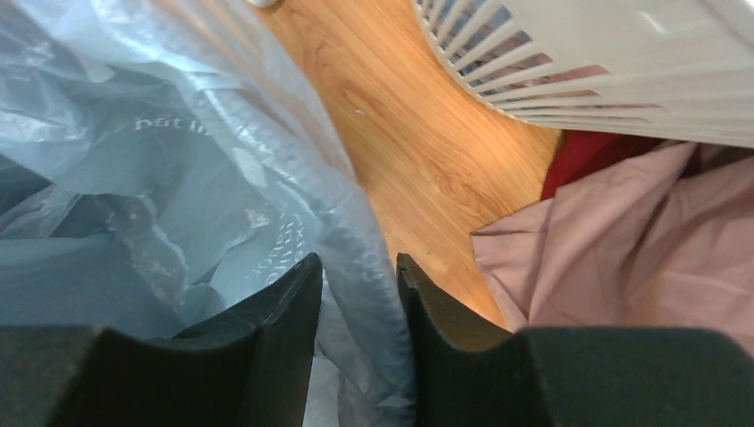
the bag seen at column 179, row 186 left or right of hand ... left
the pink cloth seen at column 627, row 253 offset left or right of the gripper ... right 26 cm
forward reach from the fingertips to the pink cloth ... 13 cm
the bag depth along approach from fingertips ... 13 cm
